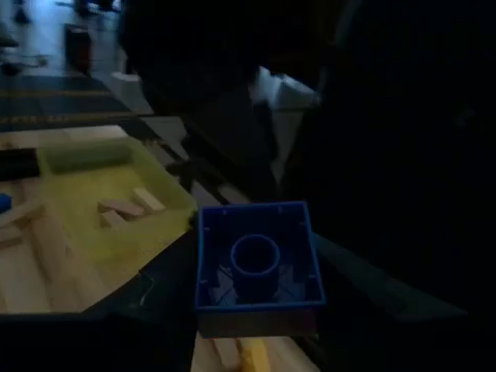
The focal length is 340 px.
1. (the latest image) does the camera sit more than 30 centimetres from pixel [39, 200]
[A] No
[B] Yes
[B]
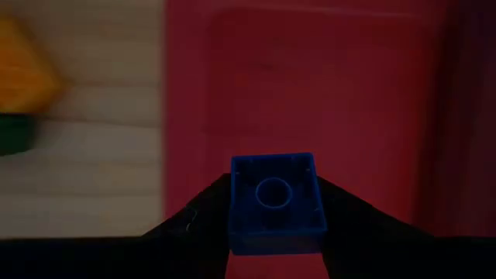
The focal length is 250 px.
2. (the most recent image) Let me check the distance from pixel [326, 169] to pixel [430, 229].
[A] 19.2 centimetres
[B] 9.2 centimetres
[B]
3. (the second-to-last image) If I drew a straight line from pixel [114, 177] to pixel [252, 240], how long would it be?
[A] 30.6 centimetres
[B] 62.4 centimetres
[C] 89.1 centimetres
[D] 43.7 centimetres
[B]
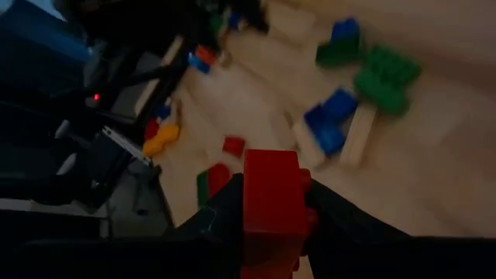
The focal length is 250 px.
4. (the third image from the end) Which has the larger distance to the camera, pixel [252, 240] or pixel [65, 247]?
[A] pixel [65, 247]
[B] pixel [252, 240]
[A]
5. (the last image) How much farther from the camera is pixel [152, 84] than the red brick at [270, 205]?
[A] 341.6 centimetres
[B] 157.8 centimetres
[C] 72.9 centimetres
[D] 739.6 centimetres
[C]
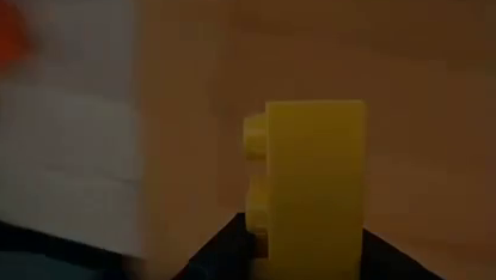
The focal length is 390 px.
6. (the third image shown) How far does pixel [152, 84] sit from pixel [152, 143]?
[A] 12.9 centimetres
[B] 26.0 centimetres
[B]
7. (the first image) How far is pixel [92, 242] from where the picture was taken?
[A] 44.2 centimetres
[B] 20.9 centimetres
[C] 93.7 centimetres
[A]
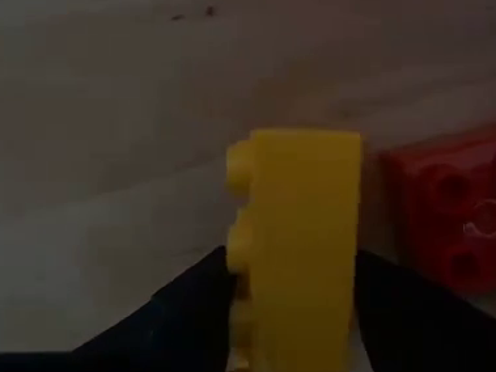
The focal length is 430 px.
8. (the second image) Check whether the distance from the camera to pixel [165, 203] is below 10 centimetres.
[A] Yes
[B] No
[B]
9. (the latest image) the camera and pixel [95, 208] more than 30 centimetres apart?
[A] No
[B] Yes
[A]
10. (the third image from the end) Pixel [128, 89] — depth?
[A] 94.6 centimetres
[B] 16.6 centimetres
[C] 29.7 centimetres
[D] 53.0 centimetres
[A]
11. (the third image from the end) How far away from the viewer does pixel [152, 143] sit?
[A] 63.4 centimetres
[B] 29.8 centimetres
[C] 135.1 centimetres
[A]
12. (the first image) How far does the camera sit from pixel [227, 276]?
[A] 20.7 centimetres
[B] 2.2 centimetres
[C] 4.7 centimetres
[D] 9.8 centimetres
[D]
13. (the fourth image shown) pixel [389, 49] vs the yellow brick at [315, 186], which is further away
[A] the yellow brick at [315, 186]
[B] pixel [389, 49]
[B]
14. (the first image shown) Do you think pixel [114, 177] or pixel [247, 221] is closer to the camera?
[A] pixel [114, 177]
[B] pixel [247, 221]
[B]
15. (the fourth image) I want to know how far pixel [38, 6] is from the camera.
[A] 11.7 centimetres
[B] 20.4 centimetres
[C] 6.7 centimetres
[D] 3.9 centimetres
[B]
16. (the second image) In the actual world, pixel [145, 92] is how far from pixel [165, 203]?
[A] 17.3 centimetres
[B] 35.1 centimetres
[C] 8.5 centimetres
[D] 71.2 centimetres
[C]
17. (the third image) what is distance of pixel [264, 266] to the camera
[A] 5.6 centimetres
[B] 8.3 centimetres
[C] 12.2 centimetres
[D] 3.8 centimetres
[B]
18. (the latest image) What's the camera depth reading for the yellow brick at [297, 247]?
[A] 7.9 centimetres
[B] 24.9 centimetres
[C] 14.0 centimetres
[A]
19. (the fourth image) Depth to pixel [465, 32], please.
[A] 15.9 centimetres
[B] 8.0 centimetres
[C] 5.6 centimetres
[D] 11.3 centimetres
[A]
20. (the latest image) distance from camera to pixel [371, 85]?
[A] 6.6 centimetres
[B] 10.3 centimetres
[B]
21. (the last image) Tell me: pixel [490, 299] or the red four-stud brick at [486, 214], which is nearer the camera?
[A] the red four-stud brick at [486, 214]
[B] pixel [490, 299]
[A]
